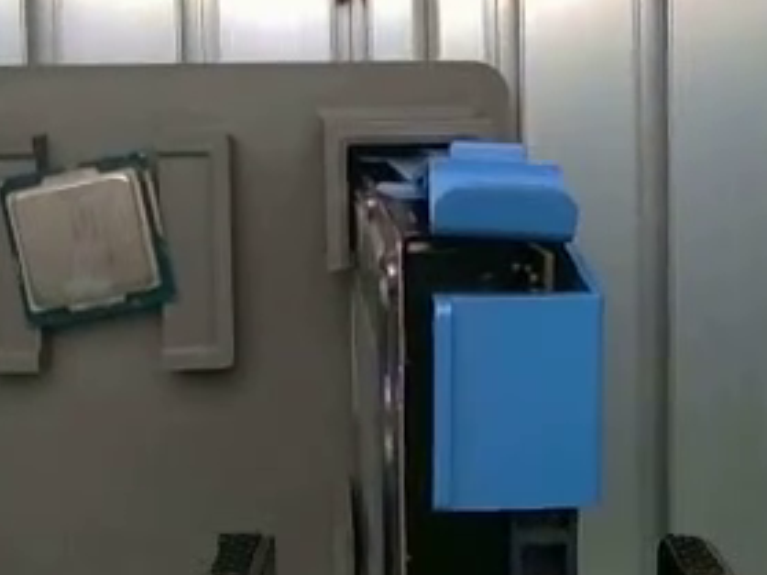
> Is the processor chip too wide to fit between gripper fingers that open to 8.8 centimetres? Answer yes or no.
no
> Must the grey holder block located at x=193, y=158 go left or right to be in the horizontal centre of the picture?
right
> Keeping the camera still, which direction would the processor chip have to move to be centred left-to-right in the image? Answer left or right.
right
